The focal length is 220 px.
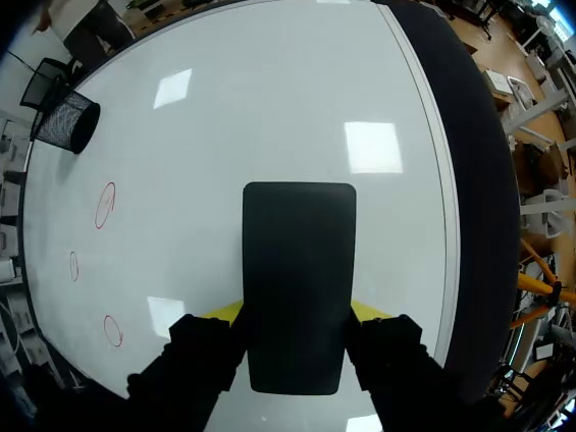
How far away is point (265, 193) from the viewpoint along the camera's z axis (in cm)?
9.0

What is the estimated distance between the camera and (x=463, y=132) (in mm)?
147

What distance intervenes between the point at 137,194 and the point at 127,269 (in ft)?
0.252

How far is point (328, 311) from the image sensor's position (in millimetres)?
88

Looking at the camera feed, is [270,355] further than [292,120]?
No

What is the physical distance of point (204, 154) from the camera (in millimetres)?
166

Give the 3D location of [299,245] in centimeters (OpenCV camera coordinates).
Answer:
(0.5, 1.2, 8.9)

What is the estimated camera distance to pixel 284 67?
16.5cm

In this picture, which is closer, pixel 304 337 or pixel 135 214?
pixel 304 337

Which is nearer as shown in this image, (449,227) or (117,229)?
(449,227)

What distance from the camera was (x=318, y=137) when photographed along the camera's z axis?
6.22 inches

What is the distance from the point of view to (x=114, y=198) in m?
0.175

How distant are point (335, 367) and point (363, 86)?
21.0 cm

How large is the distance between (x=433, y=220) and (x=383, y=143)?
0.075m

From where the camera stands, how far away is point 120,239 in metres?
0.171

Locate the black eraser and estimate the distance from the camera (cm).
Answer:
(297, 285), 8.8 cm

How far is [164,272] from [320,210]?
0.153 metres

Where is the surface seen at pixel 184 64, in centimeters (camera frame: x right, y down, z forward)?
(-11.9, -17.4, 17.8)
